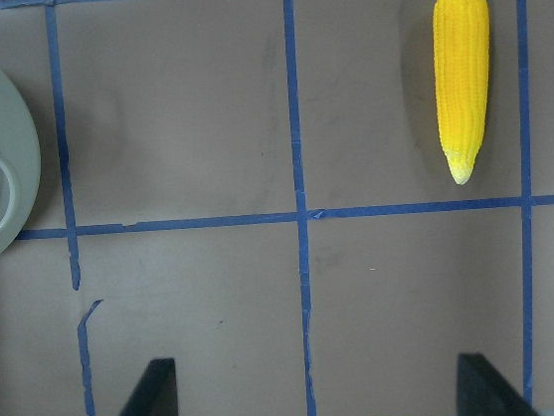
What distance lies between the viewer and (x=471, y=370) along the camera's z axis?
13.5 centimetres

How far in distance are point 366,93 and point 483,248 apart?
0.672 feet

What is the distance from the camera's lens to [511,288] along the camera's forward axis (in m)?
0.49

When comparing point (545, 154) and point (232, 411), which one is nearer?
point (545, 154)

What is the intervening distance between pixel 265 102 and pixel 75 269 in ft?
0.88

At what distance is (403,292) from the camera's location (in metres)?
0.49

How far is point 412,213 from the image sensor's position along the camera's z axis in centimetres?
48.4

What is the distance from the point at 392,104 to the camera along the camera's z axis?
0.47 metres

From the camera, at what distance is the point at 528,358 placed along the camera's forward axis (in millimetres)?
500

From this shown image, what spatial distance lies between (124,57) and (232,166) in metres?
0.15

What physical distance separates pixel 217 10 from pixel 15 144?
0.23 m

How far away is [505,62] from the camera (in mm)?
465

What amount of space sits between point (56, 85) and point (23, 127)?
0.07 meters

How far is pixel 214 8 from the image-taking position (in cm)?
46.1

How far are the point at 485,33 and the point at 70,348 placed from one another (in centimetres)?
53.0

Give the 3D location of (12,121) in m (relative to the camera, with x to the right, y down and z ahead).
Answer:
(-0.237, -0.077, 0.412)

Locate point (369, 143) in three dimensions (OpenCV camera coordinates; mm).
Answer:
(95, -66, 476)

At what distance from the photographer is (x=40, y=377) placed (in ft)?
1.66

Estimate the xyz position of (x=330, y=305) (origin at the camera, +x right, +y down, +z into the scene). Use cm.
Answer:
(5.7, 10.4, 49.5)
